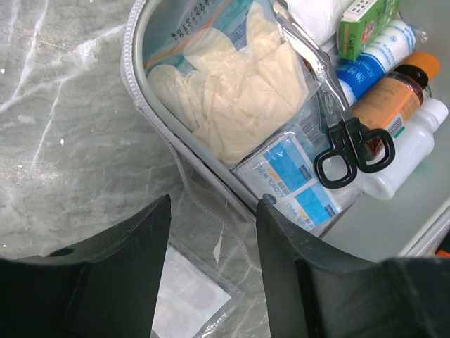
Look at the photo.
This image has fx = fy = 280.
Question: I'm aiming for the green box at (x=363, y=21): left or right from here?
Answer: right

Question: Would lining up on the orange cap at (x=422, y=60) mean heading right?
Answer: yep

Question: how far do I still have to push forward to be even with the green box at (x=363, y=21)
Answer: 12.4 centimetres

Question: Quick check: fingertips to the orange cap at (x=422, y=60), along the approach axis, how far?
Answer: 13.7 centimetres

